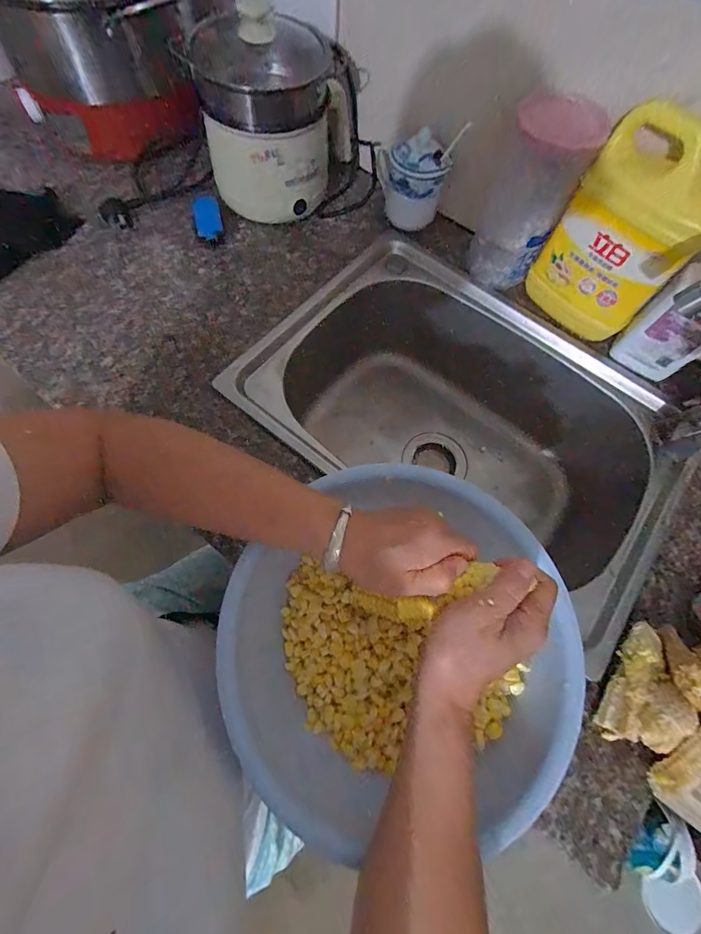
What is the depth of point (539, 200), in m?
0.45
